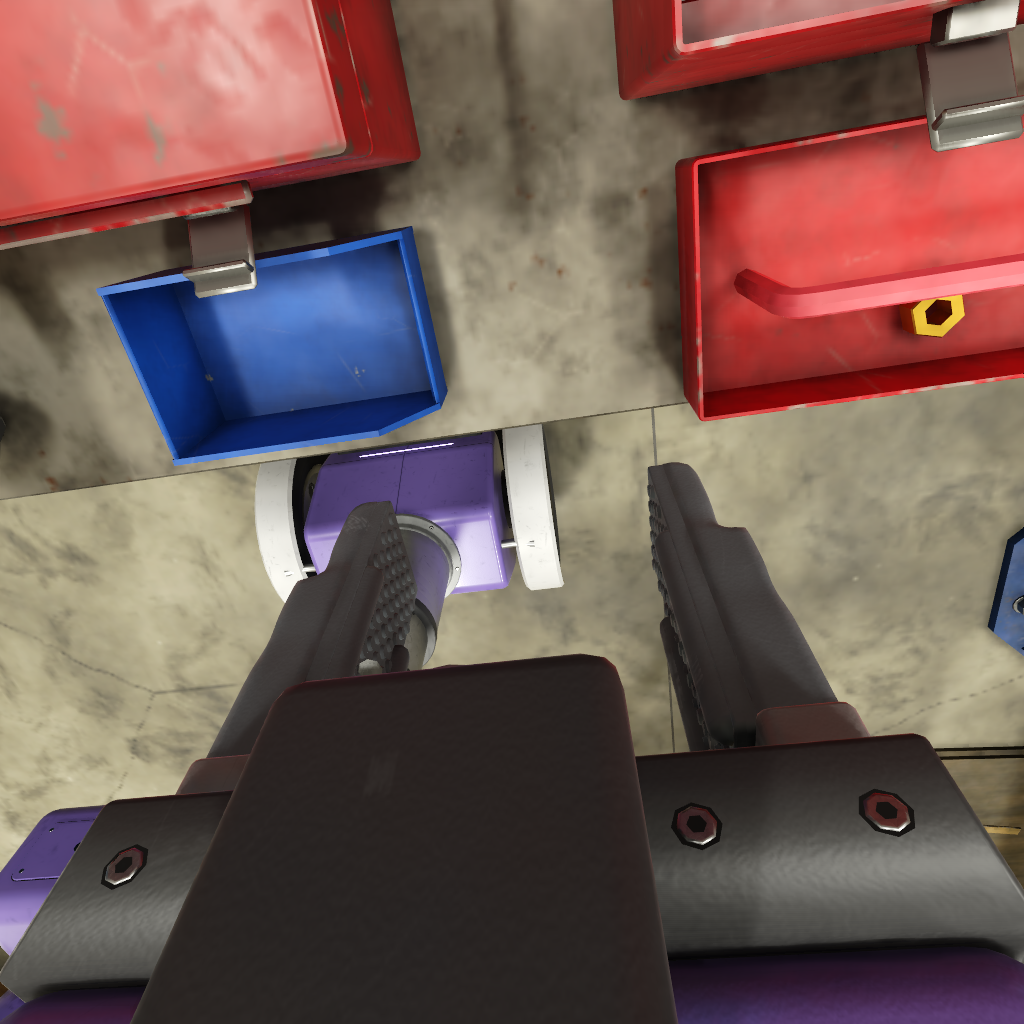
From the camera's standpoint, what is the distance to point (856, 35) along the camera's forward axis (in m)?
0.258

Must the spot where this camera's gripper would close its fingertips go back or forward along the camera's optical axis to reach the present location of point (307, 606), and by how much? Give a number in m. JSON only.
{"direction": "back", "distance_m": 0.037}

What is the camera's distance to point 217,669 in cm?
176.8

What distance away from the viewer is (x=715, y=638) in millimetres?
98

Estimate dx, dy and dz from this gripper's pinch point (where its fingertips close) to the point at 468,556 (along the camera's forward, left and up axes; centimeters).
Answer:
(96.9, 8.0, -7.4)

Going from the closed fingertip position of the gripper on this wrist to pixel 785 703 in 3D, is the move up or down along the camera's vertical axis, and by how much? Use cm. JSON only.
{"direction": "down", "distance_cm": 2.1}

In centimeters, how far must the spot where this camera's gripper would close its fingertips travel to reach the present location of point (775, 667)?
7.8

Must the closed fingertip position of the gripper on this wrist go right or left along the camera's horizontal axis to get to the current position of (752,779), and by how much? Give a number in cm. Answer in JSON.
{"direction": "right", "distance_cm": 2.2}

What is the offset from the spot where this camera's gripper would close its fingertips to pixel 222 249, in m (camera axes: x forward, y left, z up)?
(0.151, 0.143, 0.132)

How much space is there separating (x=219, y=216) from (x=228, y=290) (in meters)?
0.036

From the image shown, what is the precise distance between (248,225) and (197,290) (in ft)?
0.131

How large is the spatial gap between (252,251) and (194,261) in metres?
0.029

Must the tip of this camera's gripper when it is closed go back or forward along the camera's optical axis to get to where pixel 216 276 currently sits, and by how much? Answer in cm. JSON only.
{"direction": "forward", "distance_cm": 14.8}

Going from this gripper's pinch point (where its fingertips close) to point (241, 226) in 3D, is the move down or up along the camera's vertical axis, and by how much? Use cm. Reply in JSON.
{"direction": "up", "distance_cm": 14.2}

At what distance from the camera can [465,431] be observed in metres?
0.472

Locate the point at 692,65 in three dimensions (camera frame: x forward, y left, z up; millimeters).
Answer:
(257, -72, 179)

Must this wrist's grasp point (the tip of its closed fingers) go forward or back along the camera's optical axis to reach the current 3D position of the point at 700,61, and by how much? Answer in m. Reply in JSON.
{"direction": "forward", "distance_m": 0.090}

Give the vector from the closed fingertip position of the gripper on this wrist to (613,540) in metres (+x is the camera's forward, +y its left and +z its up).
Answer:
(1.371, -0.239, -0.063)

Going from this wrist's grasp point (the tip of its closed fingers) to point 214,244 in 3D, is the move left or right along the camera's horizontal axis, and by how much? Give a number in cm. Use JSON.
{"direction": "left", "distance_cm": 14.7}

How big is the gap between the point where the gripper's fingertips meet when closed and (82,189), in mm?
232
